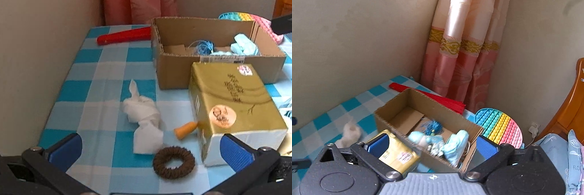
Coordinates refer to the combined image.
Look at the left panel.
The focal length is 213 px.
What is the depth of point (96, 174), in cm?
22.6
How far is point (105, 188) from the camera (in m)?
0.212
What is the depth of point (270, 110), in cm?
21.7
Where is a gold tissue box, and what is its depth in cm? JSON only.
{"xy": [233, 113], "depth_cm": 21.6}
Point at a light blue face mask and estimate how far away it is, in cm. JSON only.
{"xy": [243, 44], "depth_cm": 38.8}
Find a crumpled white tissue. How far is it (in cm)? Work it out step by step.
Location: (143, 117)
Endpoints: (128, 120), (159, 112)
Size in the image = sqrt((159 - 128)^2 + (120 - 112)^2) = 32 px
Real size ≈ 4.1 cm
Distance from the camera = focal length * real size / size in the image = 213 * 4.1 / 32 = 27.3 cm
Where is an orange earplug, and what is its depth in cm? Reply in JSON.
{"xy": [185, 129], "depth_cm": 25.9}
